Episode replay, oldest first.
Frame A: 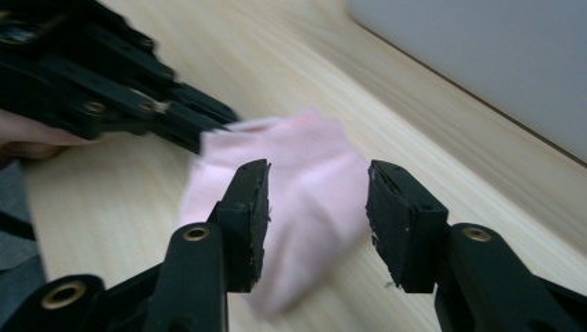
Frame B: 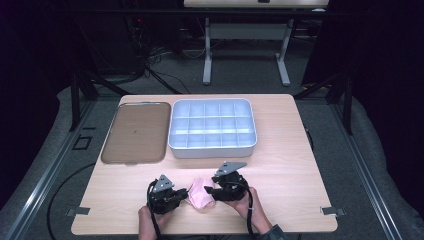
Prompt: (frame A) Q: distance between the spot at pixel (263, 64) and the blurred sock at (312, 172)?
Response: Best guess: 110 mm.

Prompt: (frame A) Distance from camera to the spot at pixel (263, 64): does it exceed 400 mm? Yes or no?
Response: no

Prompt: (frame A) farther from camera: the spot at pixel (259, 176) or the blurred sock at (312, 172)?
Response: I think the blurred sock at (312, 172).

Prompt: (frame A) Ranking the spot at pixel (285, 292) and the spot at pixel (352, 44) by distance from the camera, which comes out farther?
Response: The spot at pixel (352, 44) is the farther one.

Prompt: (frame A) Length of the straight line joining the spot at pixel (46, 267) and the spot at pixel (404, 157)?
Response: Around 206 mm, point to point.

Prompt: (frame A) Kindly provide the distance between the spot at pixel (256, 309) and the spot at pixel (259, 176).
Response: Roughly 80 mm in a straight line.

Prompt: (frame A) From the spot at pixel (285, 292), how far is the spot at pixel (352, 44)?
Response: About 175 mm.

